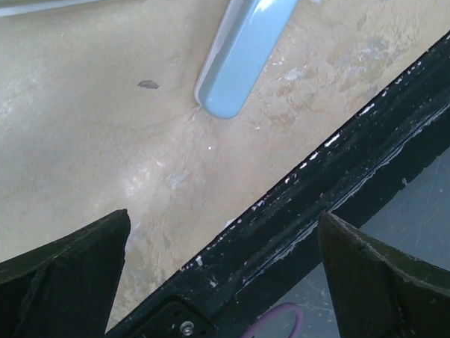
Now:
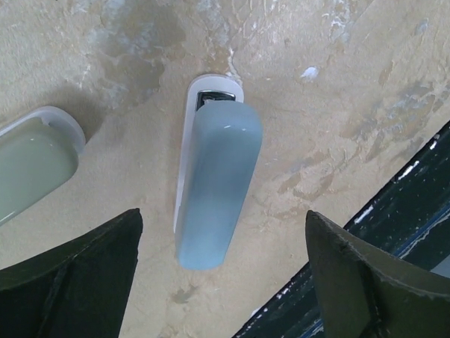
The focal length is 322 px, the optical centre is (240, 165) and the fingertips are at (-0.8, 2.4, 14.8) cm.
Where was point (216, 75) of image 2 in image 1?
out of view
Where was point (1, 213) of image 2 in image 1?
out of view
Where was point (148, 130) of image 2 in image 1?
out of view
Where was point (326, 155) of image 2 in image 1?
[315, 73]
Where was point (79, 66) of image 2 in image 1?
out of view
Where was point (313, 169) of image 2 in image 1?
[304, 82]
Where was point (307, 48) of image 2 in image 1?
out of view
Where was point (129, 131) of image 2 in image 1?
out of view
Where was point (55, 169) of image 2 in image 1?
out of view
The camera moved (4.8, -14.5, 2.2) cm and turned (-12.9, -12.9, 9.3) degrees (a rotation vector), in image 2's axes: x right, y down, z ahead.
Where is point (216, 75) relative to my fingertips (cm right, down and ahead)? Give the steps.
Match in image 1: out of view, so can't triangulate
Estimated depth ≈ 16.9 cm
Right of the camera = (x - centre x) * depth / focal length = (216 - 240) * 16.9 / 322 = -1.3 cm
Down from the camera = (y - centre y) * depth / focal length = (75 - 165) * 16.9 / 322 = -4.7 cm
From the fingertips = (right, down, depth) - fingertips = (-1.3, -4.7, 16.9) - (-0.8, 2.4, 14.8) = (-0.5, -7.1, 2.1) cm
Is that point where the fingertips would close? no
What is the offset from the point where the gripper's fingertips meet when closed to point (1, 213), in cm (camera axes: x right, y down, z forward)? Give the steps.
Match in image 1: out of view, so can't triangulate
Estimated depth ≈ 13.3 cm
Right of the camera ≈ -10.1 cm
Down from the camera ≈ 2.0 cm
From the fingertips = (right, down, depth) - fingertips = (-10.1, 2.0, 13.3) - (-0.8, 2.4, 14.8) = (-9.3, -0.4, -1.5) cm
Is that point where the fingertips would close? no
